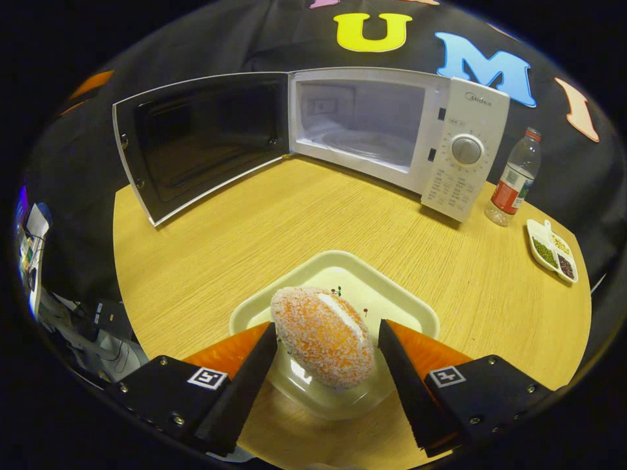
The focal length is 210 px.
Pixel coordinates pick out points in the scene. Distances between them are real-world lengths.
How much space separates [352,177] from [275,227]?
0.194 m

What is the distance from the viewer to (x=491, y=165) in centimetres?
17.7

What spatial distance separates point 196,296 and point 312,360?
0.482 ft

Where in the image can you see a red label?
[506,198]

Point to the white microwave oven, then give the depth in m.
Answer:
(466, 153), 0.189 m

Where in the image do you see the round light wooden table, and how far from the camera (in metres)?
(221, 254), 0.231 metres

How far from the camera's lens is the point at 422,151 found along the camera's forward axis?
0.856ft

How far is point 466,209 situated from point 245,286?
1.011 ft

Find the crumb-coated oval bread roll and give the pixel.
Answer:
(323, 336)

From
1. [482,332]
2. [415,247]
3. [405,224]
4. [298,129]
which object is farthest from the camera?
[298,129]

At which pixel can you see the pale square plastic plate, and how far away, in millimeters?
(401, 307), 181 millimeters

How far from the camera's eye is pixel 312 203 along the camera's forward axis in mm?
305

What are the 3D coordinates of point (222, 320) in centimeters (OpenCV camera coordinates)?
(-8.8, 9.1, 16.9)

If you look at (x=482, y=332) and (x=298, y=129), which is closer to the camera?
(x=482, y=332)

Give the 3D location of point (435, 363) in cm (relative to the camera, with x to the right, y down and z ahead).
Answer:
(6.2, 7.6, 7.5)

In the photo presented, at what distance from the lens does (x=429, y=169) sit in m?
0.268

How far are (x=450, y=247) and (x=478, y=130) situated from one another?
18.2cm

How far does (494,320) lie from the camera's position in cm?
14.5

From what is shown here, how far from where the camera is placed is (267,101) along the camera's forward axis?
310mm

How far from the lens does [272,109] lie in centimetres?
33.2

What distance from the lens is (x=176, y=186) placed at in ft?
0.835

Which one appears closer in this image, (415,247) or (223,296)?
(223,296)
